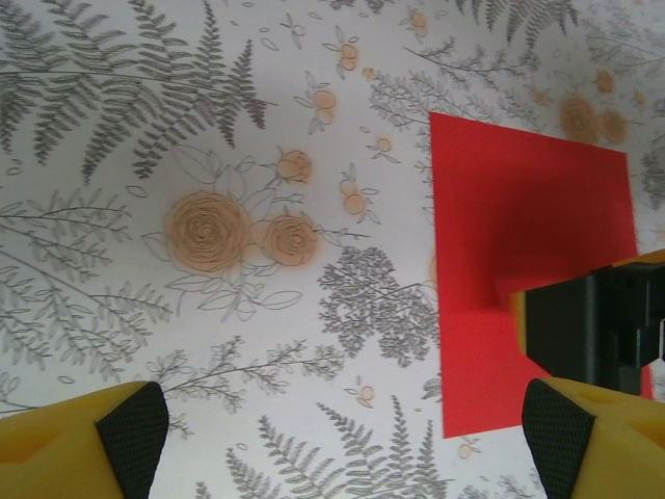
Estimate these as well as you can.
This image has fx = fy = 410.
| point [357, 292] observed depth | 221mm |
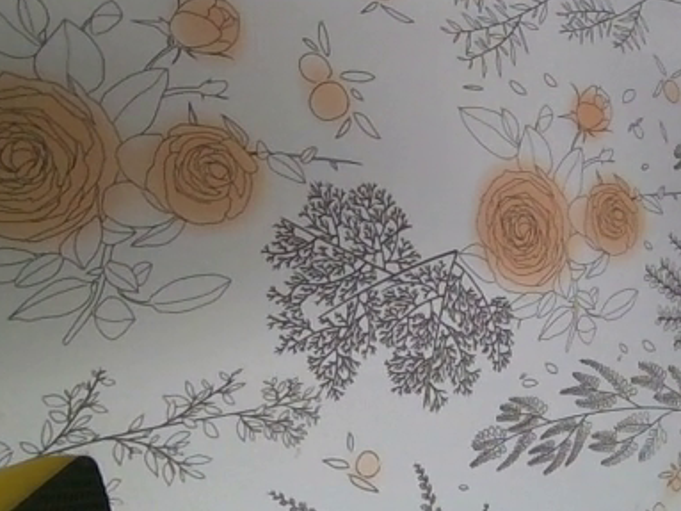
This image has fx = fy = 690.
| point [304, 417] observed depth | 187mm |
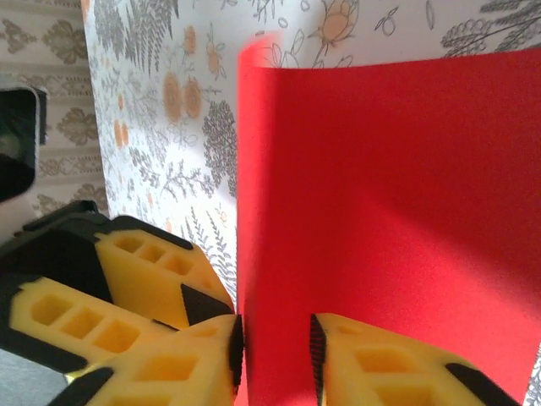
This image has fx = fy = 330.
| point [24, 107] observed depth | 110mm |
